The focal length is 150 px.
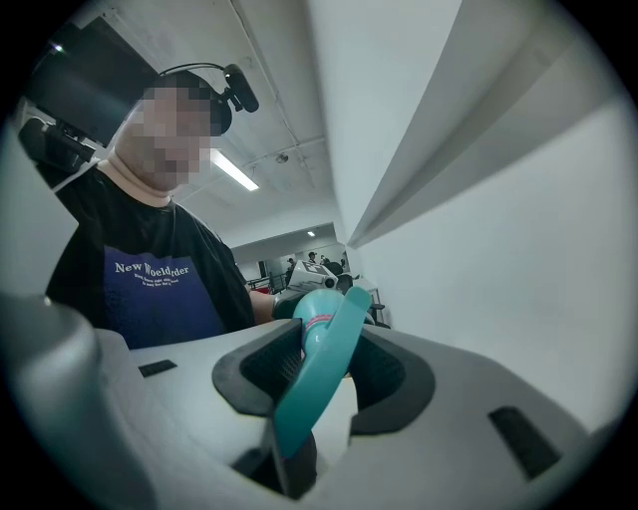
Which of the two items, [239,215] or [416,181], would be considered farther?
[239,215]

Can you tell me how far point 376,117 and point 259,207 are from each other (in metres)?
3.943

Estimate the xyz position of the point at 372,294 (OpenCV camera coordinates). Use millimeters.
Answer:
(611, 547, 1759)

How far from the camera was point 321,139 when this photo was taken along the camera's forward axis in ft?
6.673

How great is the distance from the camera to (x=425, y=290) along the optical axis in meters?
0.662

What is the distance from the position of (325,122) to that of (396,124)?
1.691 meters

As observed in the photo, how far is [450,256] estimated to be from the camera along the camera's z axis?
0.446 m

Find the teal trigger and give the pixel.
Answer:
(313, 383)

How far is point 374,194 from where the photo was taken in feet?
2.199

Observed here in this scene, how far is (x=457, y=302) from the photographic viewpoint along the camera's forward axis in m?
0.426

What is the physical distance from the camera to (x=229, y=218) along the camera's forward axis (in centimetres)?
388.9

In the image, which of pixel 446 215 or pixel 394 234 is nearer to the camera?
pixel 446 215

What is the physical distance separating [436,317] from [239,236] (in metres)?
4.380

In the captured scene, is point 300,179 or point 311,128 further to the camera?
point 300,179

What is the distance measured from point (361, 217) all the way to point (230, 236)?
4022 millimetres

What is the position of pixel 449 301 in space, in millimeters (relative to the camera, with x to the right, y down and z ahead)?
(500, 203, 473)

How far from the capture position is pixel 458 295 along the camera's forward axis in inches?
16.46

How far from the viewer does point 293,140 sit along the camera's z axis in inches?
75.68
